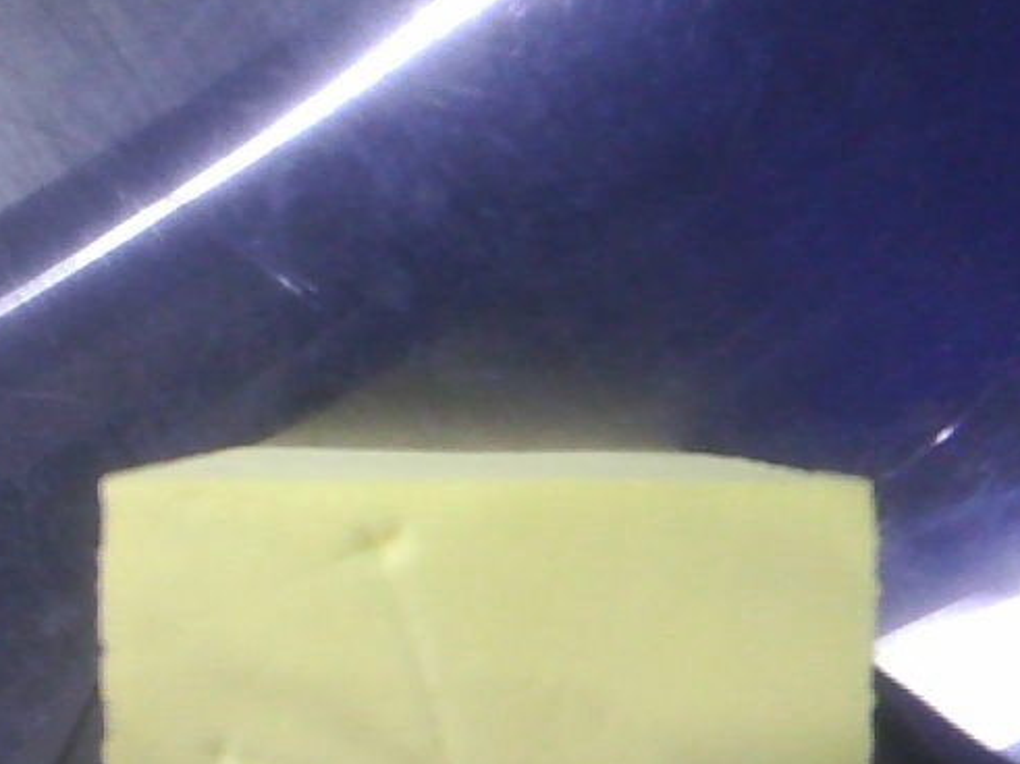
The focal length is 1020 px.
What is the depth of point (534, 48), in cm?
12.7
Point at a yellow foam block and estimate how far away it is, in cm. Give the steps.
Location: (510, 719)
Opposite edges: (109, 718), (867, 718)
Apparent size = 867 - 109 = 758 px
Real size ≈ 5.1 cm
Depth = focal length * real size / apparent size = 1020 * 5.1 / 758 = 6.9 cm
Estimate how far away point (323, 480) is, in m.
0.071
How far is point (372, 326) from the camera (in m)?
0.136
